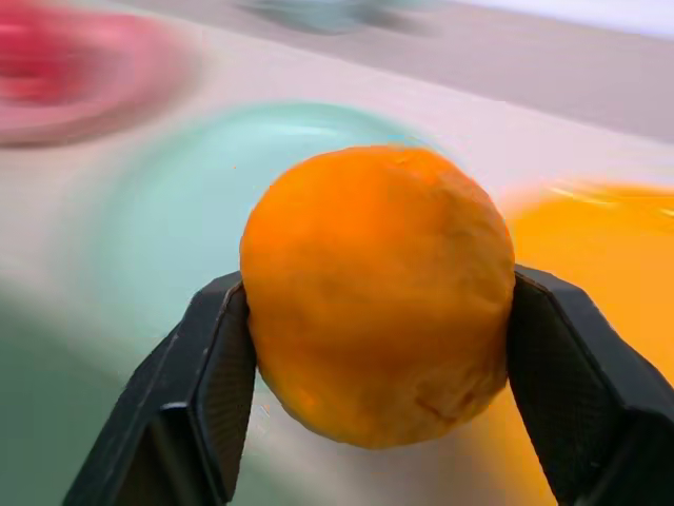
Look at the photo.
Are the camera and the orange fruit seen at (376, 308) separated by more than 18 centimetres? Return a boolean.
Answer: false
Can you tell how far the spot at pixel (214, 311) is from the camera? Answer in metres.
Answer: 0.074 metres
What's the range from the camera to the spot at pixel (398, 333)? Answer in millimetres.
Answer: 71 millimetres
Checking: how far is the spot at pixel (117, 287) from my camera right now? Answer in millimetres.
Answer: 197 millimetres
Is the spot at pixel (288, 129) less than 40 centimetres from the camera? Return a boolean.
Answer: true
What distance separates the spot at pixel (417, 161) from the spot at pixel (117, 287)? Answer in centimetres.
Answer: 16.9 centimetres
